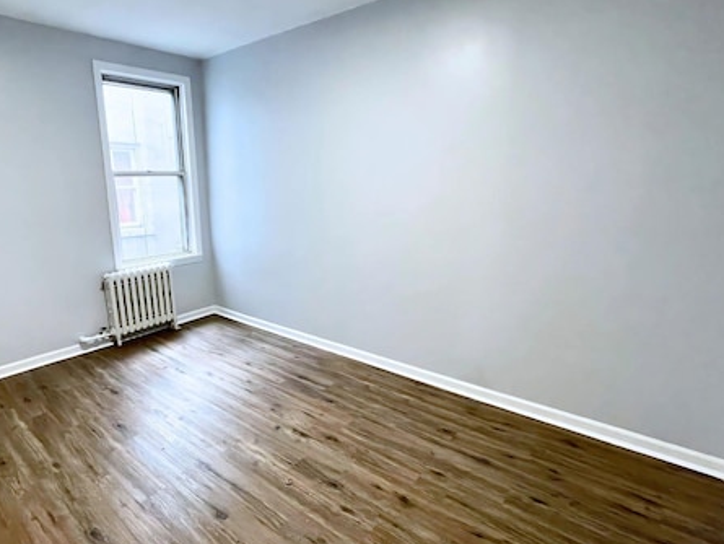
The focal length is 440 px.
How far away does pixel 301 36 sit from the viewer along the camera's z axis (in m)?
3.32

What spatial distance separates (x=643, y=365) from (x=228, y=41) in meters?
3.67

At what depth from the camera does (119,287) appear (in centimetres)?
354

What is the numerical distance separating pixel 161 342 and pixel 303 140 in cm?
215

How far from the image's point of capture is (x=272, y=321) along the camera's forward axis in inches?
160

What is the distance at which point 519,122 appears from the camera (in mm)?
2531

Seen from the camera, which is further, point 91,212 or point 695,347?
point 91,212

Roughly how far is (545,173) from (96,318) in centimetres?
352

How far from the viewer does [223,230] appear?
4290 mm

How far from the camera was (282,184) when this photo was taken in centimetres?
368

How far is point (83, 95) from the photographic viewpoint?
322cm

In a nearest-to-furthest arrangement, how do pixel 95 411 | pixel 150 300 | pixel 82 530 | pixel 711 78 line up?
pixel 82 530, pixel 711 78, pixel 95 411, pixel 150 300

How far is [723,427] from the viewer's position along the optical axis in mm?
2246

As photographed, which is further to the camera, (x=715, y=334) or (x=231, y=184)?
(x=231, y=184)

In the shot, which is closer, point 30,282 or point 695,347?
point 695,347

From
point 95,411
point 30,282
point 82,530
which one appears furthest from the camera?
point 30,282

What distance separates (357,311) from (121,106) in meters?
2.72

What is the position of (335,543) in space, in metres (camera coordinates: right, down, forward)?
(-0.11, 1.08, 1.71)

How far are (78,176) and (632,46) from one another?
366 centimetres

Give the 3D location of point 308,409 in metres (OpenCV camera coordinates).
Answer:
(-0.36, 0.87, 2.70)

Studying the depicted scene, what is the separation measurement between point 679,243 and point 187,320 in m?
3.87

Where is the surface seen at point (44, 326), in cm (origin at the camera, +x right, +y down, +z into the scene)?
(-253, 44, 315)

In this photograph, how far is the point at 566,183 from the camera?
2455 mm
